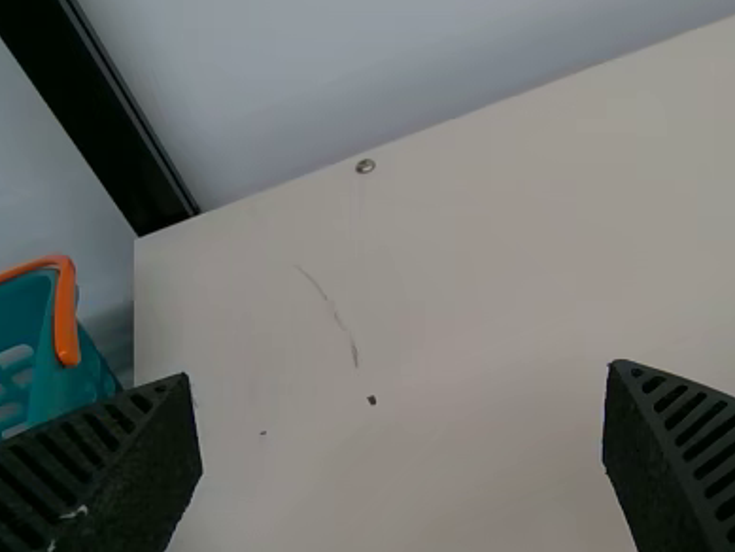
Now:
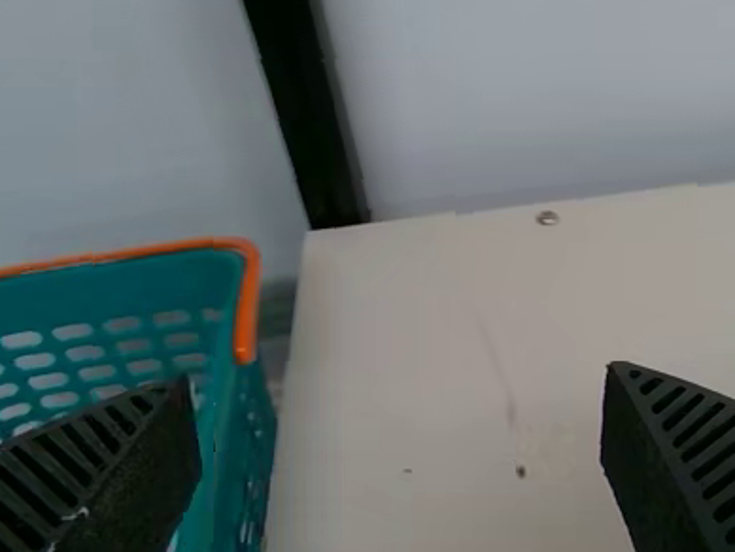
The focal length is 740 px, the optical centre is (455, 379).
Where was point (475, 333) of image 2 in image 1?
[310, 290]
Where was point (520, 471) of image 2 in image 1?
[371, 403]
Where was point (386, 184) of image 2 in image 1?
[203, 175]
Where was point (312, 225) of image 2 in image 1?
[138, 233]
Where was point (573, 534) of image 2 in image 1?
[431, 444]
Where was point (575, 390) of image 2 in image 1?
[413, 315]
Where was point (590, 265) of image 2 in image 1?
[410, 200]
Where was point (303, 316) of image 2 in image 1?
[142, 319]
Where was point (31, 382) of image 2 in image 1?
out of view
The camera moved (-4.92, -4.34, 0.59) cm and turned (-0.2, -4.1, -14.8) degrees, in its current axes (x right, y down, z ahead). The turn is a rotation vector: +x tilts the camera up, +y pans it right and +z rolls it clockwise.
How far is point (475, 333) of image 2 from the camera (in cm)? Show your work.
Match in image 1: (310, 290)
Lens distortion: small
With the camera's turn undone = (310, 290) rotated by (0.2, 4.1, 14.8) degrees = (391, 261)
Parallax in x = 391 - 475 = -84 px
Pixels from centre = 391 - 455 = -64 px
Depth = (focal length × move right - pixels from centre × move ahead) / parallax = (740 × (-4.92) - (-64) × 0.59) / (-84) = (-3640.8 - (-37.76)) / (-84) = -3603.04 / (-84) = 42.9 cm
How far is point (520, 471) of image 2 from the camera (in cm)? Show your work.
Match in image 1: (371, 403)
Lens distortion: small
With the camera's turn undone = (371, 403) rotated by (0.2, 4.1, 14.8) degrees = (421, 385)
Parallax in x = 421 - 520 = -99 px
Pixels from centre = 421 - 455 = -34 px
Depth = (focal length × move right - pixels from centre × move ahead) / parallax = (740 × (-4.92) - (-34) × 0.59) / (-99) = (-3640.8 - (-20.06)) / (-99) = -3620.74 / (-99) = 36.6 cm
